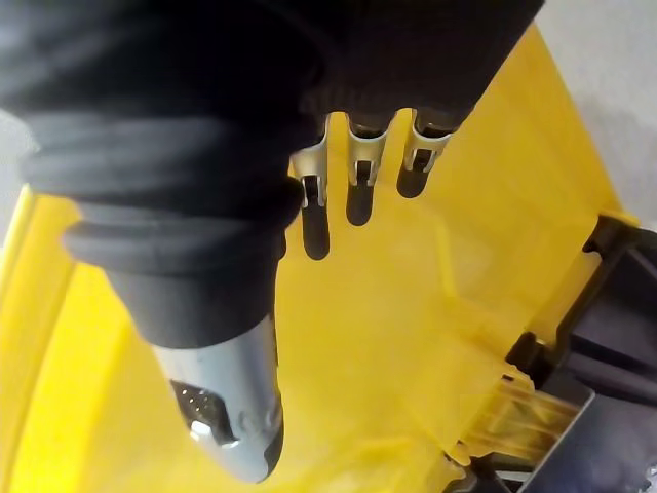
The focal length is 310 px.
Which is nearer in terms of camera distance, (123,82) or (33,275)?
(123,82)

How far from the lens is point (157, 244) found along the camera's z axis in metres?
0.051

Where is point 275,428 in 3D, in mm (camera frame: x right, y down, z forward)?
(-11, 44, 79)

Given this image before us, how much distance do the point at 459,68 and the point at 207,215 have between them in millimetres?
57

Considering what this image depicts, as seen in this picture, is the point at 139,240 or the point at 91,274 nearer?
the point at 139,240

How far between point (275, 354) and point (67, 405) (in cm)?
15.7

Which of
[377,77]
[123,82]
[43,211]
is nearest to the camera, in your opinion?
[123,82]

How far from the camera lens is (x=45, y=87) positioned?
0.129ft

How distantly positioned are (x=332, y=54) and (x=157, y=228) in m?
0.041

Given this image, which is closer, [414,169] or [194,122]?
[194,122]

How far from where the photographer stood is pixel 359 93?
64mm

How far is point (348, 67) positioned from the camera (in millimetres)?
56

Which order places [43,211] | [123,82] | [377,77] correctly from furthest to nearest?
[43,211] → [377,77] → [123,82]

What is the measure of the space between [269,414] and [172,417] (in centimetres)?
13.8

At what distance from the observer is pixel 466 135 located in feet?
0.649

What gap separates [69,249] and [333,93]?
56 millimetres

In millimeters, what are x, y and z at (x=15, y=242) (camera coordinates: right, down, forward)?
(-130, -6, 132)

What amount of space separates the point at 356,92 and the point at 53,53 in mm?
49

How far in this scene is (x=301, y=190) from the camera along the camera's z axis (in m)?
0.067

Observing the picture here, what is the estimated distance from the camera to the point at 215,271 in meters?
0.054

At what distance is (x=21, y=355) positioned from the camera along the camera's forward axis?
5.69 inches

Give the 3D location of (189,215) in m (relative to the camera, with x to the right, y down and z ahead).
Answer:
(-0.021, -0.007, 0.051)

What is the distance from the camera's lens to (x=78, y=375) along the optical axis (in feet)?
0.515
